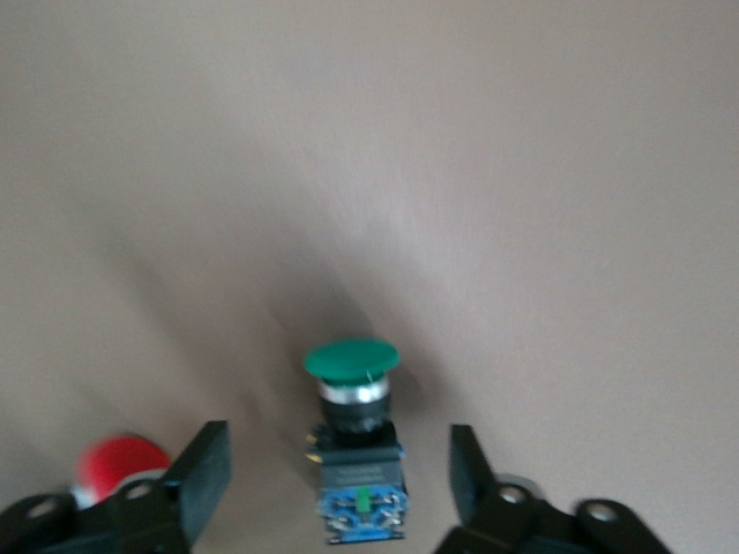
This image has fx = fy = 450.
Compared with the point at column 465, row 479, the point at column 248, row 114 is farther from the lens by 8.0 cm.
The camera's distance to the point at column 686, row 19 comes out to 20.6 cm.
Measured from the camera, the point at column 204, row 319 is 20.4 cm away.
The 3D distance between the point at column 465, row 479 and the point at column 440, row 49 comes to 18.0 cm.
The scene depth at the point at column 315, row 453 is 18.7 cm.
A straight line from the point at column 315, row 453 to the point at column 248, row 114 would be 15.2 cm long.
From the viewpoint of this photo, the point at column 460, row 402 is 20.8 cm away.
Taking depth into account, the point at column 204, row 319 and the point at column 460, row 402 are 12.4 cm apart.
